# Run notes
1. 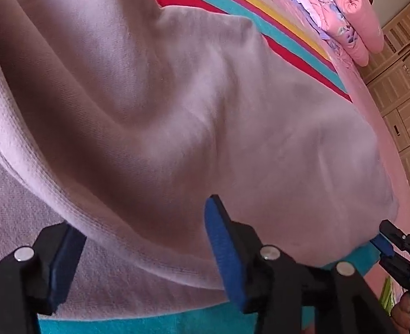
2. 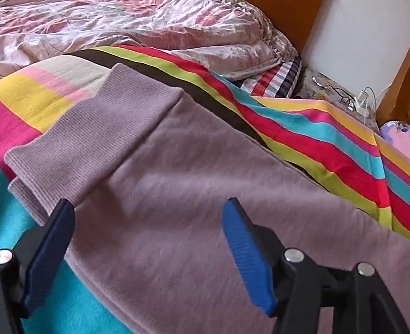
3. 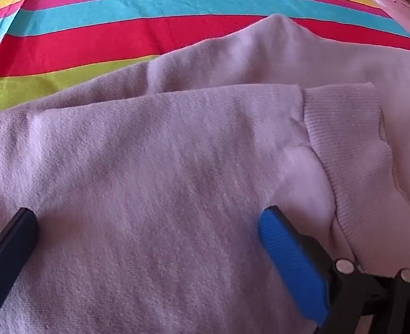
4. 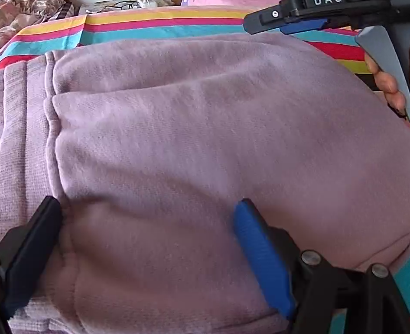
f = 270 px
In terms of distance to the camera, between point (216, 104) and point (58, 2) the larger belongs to point (58, 2).
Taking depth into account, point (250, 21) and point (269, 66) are 49 millimeters apart.
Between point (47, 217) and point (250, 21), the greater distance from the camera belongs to point (250, 21).
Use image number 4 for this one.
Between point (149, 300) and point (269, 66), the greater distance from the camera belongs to point (269, 66).
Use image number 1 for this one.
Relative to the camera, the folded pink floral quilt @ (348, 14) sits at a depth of 1151 millimeters.
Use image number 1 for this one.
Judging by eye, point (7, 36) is 94 millimeters from the camera.
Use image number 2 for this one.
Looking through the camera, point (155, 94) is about 198 millimeters away.
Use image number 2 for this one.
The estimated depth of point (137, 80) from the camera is 199 millimeters.
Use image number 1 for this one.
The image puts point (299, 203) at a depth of 238 millimeters.
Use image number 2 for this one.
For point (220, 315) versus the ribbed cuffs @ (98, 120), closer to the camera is point (220, 315).
